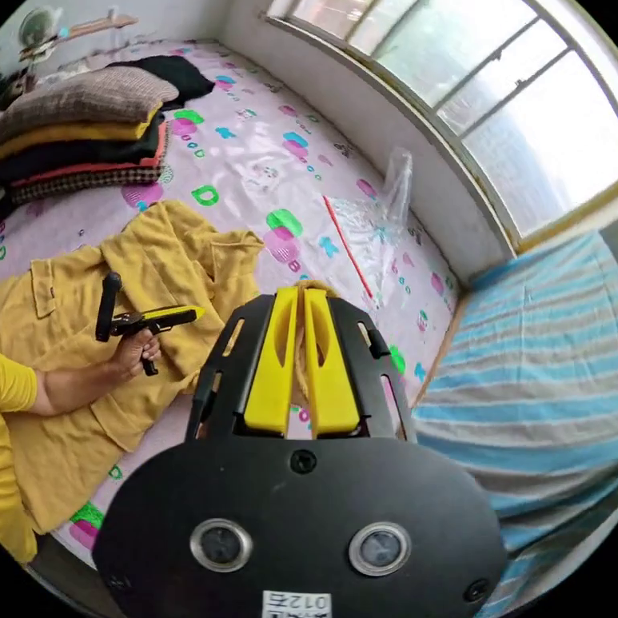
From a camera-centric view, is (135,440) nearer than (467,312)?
Yes

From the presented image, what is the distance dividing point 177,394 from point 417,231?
1541 millimetres

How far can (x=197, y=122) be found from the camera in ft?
2.29

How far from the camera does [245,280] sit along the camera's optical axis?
60.4 cm

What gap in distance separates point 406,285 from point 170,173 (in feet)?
3.83

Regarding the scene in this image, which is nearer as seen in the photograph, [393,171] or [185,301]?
[185,301]

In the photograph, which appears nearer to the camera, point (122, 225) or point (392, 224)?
point (122, 225)

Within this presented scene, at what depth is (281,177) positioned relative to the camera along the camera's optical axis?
0.86 meters

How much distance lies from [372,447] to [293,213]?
34.76 inches

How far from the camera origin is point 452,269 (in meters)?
1.46

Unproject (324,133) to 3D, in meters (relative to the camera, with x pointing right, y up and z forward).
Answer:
(0.119, 1.118, 1.157)

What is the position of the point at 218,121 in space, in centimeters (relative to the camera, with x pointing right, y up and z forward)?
(-41.7, 86.8, 75.9)

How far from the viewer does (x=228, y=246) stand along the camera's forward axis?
599 millimetres

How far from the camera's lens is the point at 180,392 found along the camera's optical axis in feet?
1.56

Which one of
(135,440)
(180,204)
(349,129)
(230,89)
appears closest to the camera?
(135,440)

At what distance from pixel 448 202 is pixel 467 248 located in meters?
0.34

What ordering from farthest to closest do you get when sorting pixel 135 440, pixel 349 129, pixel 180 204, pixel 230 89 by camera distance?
pixel 349 129
pixel 230 89
pixel 180 204
pixel 135 440

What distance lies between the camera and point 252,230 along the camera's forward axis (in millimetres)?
717

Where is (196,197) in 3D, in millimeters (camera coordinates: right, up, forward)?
(-380, 369, 633)

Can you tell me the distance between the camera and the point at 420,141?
102.5 cm

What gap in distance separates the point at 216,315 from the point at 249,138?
852 mm

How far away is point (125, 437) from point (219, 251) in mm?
551

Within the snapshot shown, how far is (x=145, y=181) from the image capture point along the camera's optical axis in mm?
521
